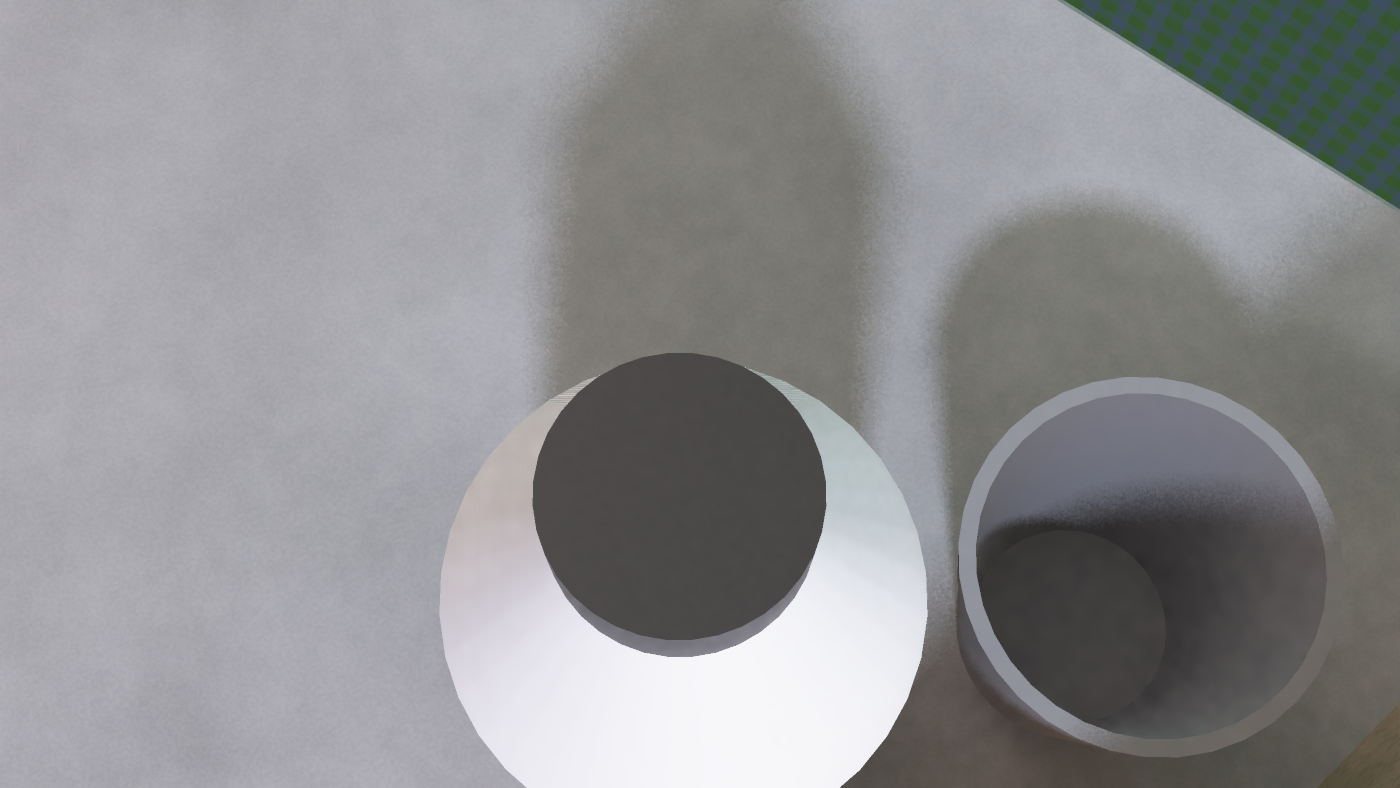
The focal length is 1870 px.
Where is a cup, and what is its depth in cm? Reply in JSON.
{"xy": [1146, 570], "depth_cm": 39.4}
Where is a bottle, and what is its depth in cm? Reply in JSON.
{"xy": [683, 568], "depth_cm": 18.9}
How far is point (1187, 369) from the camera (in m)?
0.41
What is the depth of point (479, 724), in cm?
24.5
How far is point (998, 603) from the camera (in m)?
0.39
